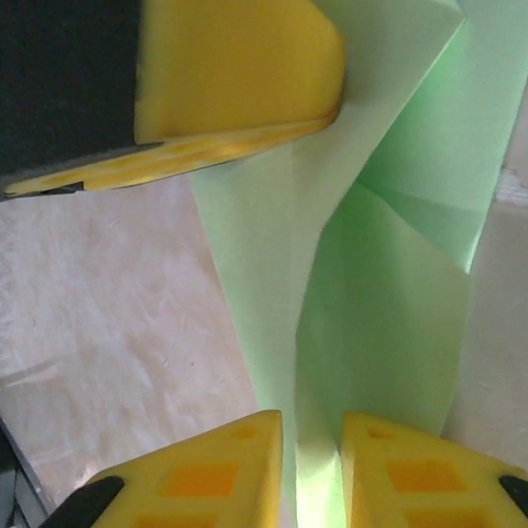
how far should the hand go to the side and up or down to be in front of the paper at pixel (267, 204)
In centimetres, please. Answer in a sentence.

The horizontal and vertical correction to target the paper at pixel (267, 204) is 1.2 centimeters to the left and 3.8 centimeters up.

Along the approach axis, how far is the paper at pixel (267, 204) ahead of the jaws (centimetres)? Answer in a sentence.

To be level with the paper at pixel (267, 204), the gripper must still advance 4.1 centimeters.

